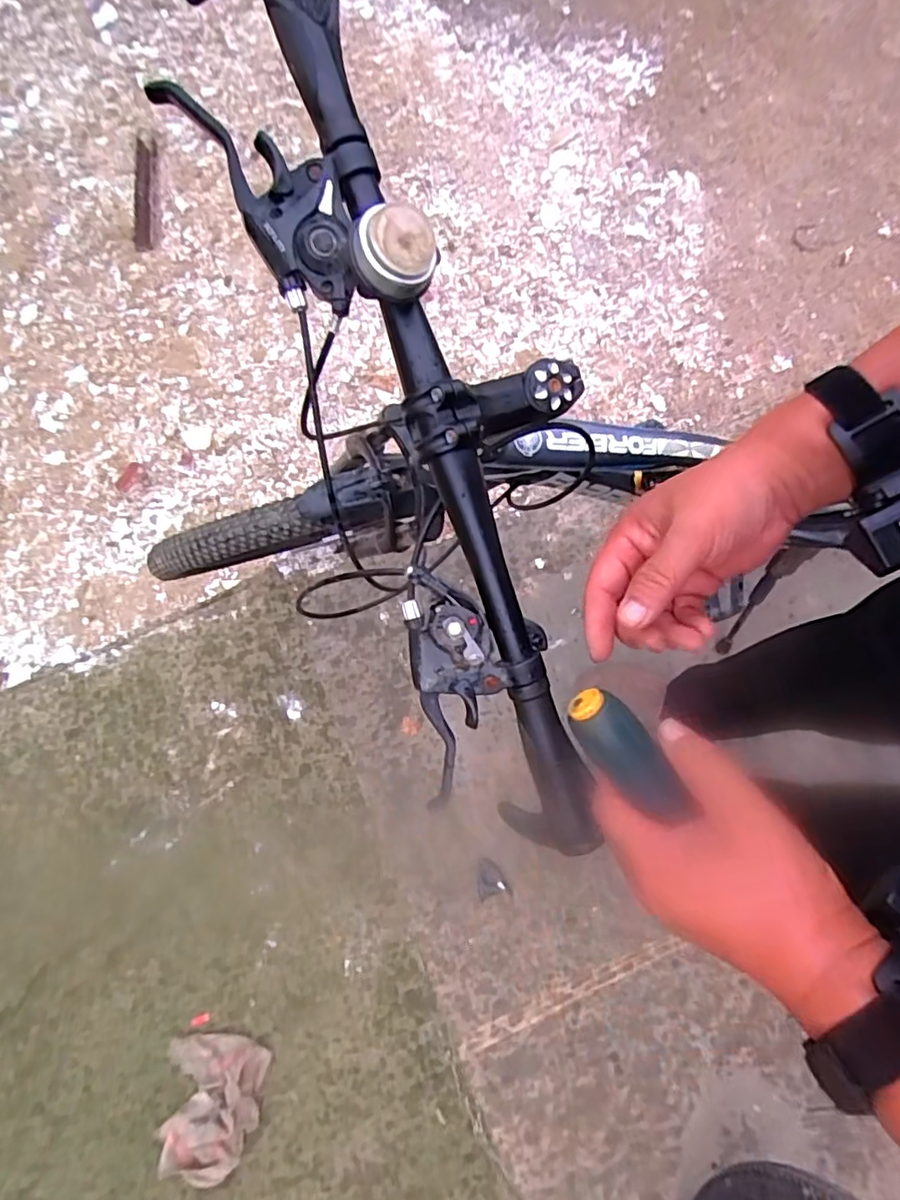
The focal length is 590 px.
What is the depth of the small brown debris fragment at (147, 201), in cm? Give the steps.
Endpoints: (146, 139), (144, 251)
True size ≈ 27.0 cm
Apparent size = √((146 − 144)² + (251 − 139)²) = 112 px
Depth = focal length × true size / apparent size = 590 × 27.0 / 112 = 142.2 cm
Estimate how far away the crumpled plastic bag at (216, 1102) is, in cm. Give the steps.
Endpoints: (223, 1032), (200, 1189)
True size ≈ 24.5 cm
Apparent size = √((223 − 200)² + (1189 − 1032)²) = 159 px
Depth = focal length × true size / apparent size = 590 × 24.5 / 159 = 90.9 cm
